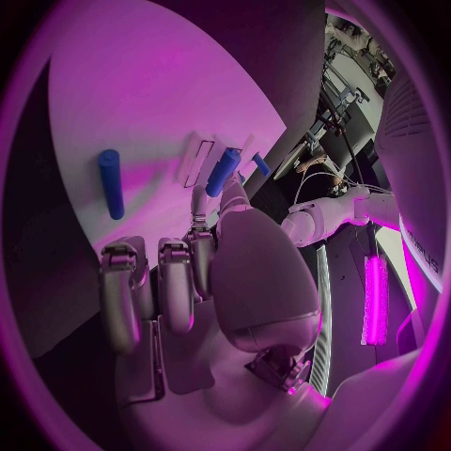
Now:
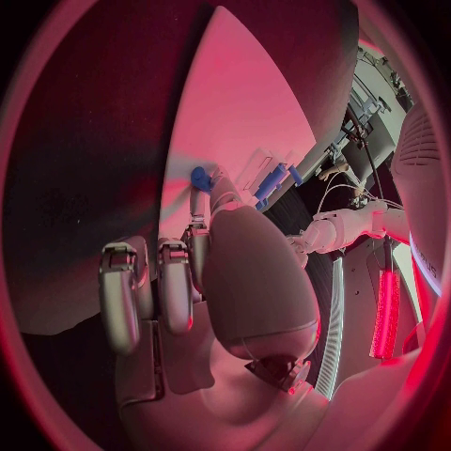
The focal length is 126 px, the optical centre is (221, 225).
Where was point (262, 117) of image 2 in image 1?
[181, 89]
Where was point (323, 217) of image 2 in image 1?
[300, 209]
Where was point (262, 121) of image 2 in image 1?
[183, 94]
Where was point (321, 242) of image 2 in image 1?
[299, 236]
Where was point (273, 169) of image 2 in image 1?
[221, 157]
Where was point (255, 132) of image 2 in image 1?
[177, 111]
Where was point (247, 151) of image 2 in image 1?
[175, 138]
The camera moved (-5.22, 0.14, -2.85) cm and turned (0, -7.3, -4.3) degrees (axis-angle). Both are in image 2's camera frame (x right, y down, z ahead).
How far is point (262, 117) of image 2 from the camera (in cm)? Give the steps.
Same point in image 1: (181, 89)
Lens distortion: too large to triangulate
Estimated depth ≈ 9.9 cm
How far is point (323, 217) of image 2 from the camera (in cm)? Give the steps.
Same point in image 1: (300, 209)
Lens distortion: too large to triangulate
Estimated depth ≈ 34.1 cm
